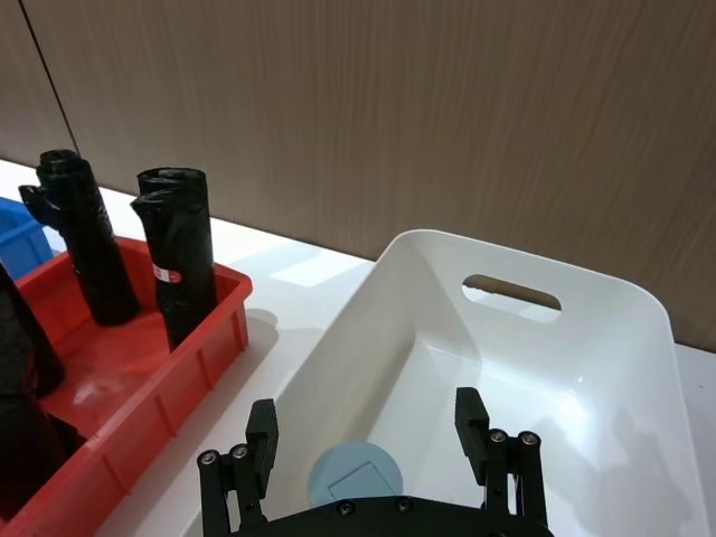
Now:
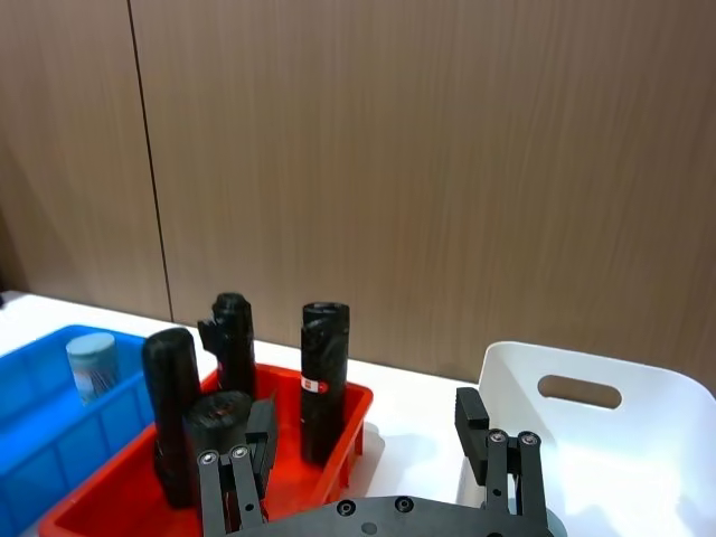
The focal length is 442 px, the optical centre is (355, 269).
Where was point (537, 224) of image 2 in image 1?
[496, 65]
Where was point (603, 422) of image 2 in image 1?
[536, 334]
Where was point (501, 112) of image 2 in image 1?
out of view
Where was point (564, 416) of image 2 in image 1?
[491, 323]
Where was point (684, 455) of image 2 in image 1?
[618, 383]
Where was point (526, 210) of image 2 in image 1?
[482, 44]
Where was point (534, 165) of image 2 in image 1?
out of view
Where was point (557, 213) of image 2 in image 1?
[525, 48]
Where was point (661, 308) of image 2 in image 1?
[648, 194]
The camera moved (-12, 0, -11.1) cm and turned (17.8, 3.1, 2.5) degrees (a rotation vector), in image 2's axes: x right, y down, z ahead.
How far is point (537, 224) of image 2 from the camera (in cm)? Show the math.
Same point in image 1: (496, 65)
Lens distortion: small
Without the rotation = (496, 65) rotated by (-17.8, -3.1, -2.5) degrees = (454, 212)
Disparity in x = 454 - 537 = -83 px
Pixels from centre = 454 - 355 = 99 px
Depth = (focal length * move right - pixels from centre * move ahead) / disparity = (442 * (-12) - 99 * (-11.1)) / (-83) = (-5304 - (-1098.9)) / (-83) = -4205.1 / (-83) = 50.7 cm
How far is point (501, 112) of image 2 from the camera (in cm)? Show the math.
Same point in image 1: out of view, so can't triangulate
Estimated depth ≈ 47.7 cm
